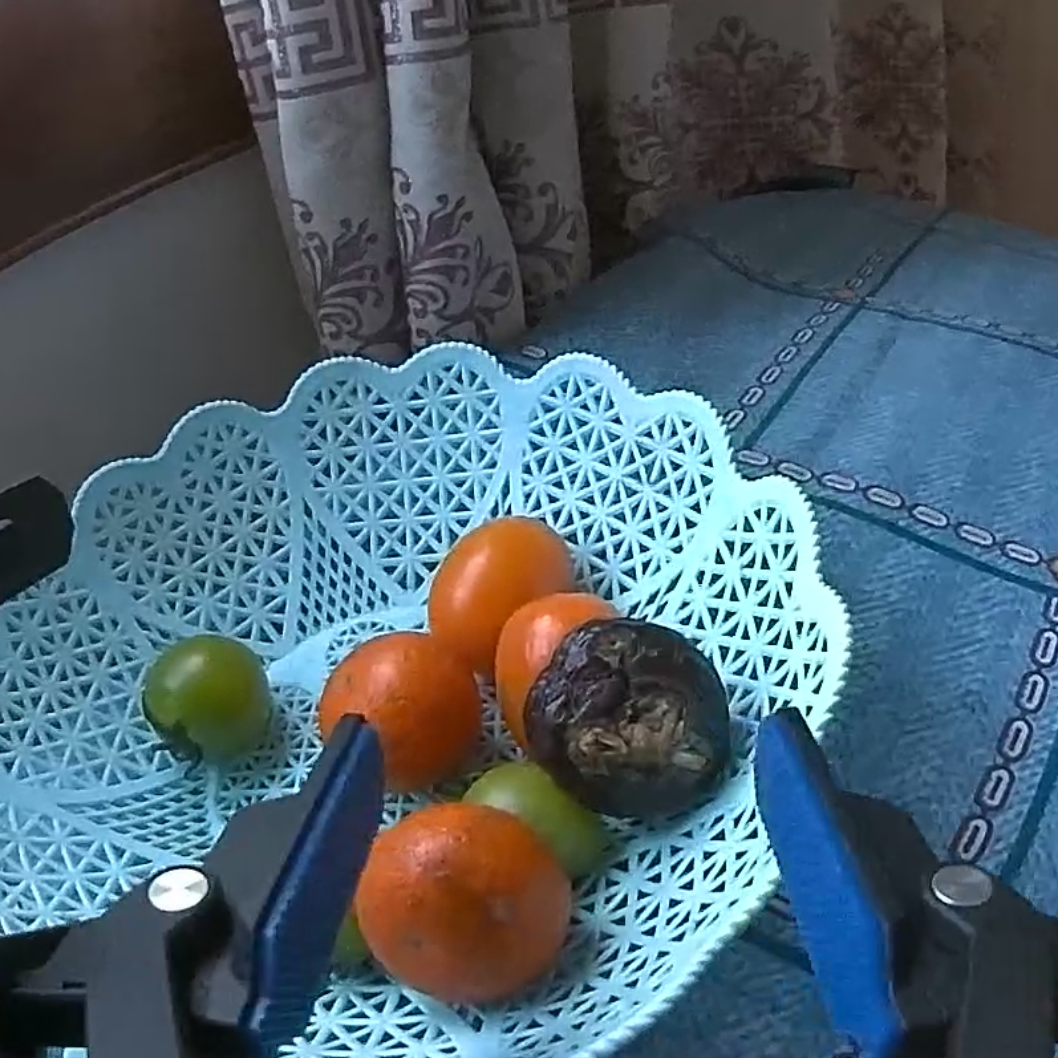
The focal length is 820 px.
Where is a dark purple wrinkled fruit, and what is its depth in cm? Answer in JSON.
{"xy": [625, 712], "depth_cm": 15.0}
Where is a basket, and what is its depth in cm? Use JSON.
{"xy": [300, 526], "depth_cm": 24.8}
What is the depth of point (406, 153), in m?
0.255
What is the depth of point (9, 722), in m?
0.173
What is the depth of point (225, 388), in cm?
34.2
